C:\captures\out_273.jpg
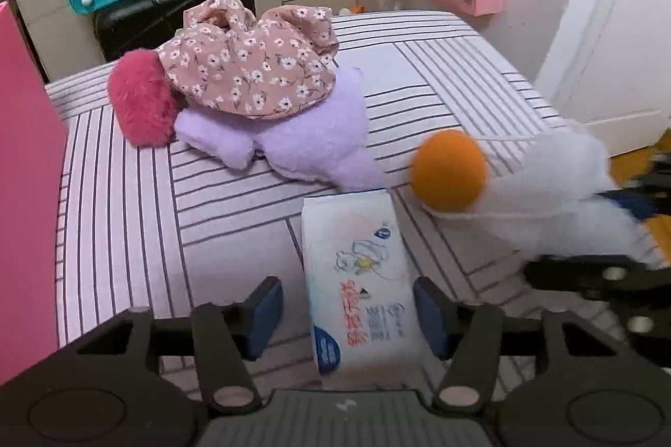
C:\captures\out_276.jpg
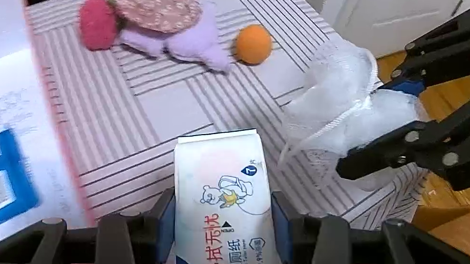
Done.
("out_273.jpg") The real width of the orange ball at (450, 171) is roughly 4 centimetres.
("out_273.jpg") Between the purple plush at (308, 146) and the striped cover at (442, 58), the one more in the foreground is the purple plush.
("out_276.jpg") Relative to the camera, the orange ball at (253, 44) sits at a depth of 37 centimetres.
